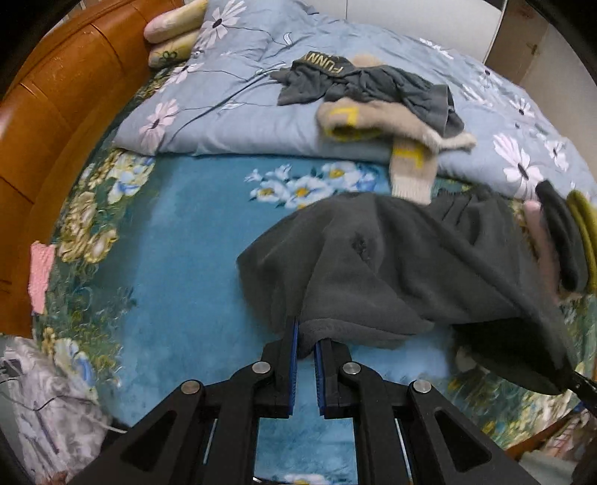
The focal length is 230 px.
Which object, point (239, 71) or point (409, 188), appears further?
point (239, 71)

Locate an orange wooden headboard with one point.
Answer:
(56, 112)

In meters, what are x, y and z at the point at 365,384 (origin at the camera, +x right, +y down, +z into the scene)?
(0.021, 0.040, 0.064)

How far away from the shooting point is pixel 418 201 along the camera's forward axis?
1.225ft

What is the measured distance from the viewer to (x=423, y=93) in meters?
0.341

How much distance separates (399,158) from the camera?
14.60 inches

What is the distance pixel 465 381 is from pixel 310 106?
60.2 centimetres

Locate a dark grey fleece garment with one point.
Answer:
(392,269)

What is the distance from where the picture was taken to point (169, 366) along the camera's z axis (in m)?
0.298

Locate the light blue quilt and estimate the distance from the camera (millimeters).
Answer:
(224, 93), 418 millimeters

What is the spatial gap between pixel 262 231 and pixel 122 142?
0.485 m

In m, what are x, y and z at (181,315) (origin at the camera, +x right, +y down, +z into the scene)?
(-0.192, 0.089, 0.327)

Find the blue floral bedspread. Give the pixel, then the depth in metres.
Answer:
(179, 261), 0.358 metres

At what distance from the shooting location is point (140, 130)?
0.393 metres

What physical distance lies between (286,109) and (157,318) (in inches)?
18.54

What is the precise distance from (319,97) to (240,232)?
336 mm

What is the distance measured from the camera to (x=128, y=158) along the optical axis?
0.445 metres

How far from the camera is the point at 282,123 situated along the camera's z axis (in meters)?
0.392

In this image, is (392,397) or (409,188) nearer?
(392,397)

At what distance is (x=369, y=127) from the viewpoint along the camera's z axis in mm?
330
